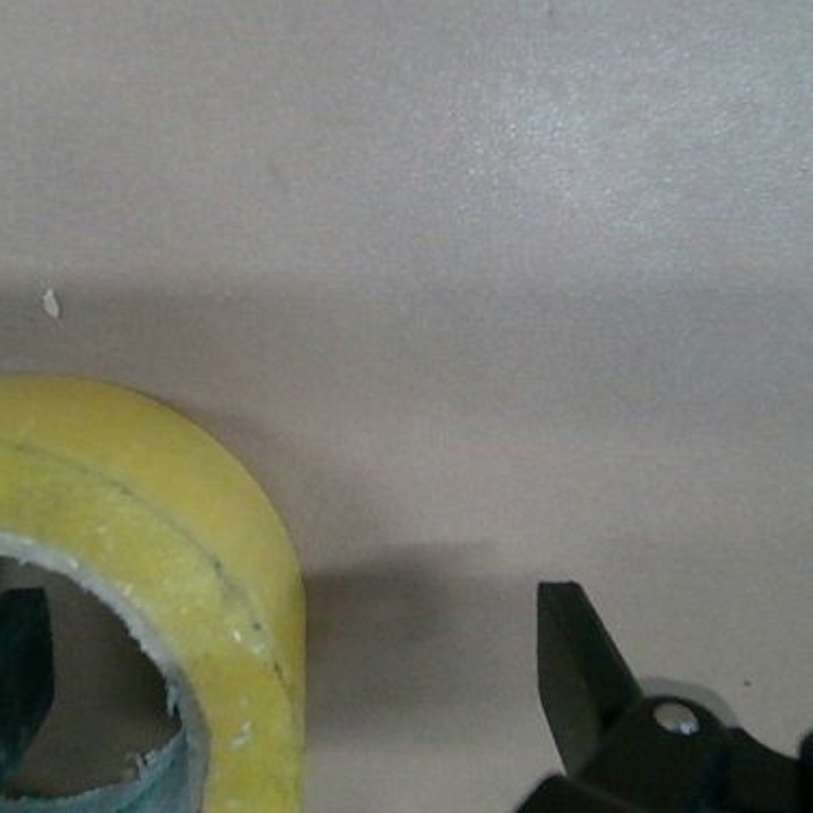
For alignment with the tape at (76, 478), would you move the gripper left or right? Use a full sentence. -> For alignment with the tape at (76, 478), the direction of travel is left.
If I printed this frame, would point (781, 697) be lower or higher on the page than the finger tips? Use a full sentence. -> Point (781, 697) is lower in the frame.
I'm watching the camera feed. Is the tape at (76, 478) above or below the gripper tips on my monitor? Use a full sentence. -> The tape at (76, 478) appears above the gripper tips in the picture.
